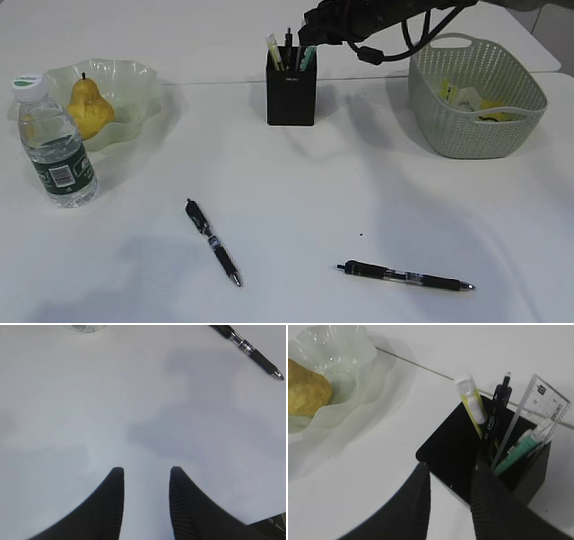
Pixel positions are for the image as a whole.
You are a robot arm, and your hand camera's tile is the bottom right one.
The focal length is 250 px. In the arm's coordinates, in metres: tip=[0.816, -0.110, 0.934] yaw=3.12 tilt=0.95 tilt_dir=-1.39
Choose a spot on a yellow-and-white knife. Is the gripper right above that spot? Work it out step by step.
Yellow-and-white knife: pixel (471, 408)
Spot straight below the gripper: (469, 491)
Offset right in the picture ≈ 0.005 m
Offset up in the picture ≈ 0.063 m
Picture right, in the arm's axes = (cos(yaw), sin(yaw)) = (cos(3.12), sin(3.12)) = (-1.000, 0.022)
Picture up, in the arm's axes = (-sin(yaw), cos(yaw)) = (-0.022, -1.000)
Move = offset right × picture right + offset up × picture up = 0.005 × (-1.000, 0.022) + 0.063 × (-0.022, -1.000) = (-0.006, -0.063) m
Target = tip + move = (0.816, -0.110) + (-0.006, -0.063) = (0.810, -0.173) m
Length of the move = √((-0.006)² + (-0.063)²) = 0.063 m
Lined up (within 0.02 m)? 0.063 ≥ 0.02, so no
